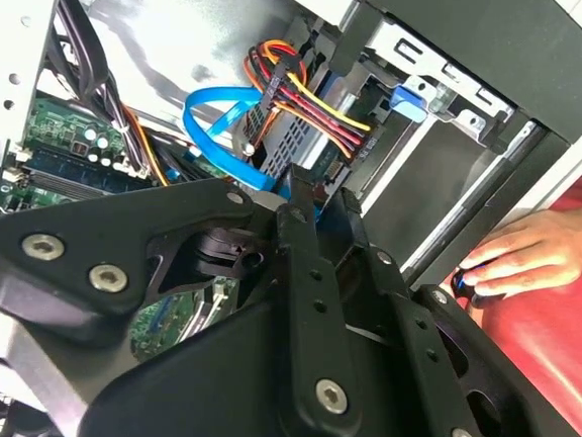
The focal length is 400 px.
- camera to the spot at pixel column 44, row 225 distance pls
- The camera is 2.9 in from the spot at pixel column 44, row 225.
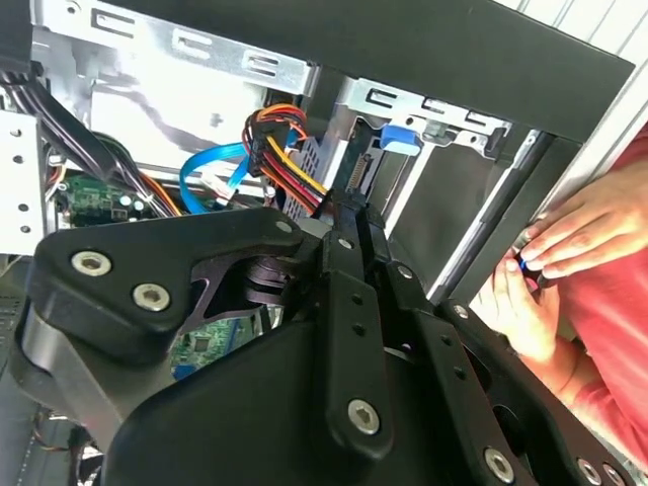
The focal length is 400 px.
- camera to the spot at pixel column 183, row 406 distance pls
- The camera is 2.4 in from the spot at pixel column 183, row 406.
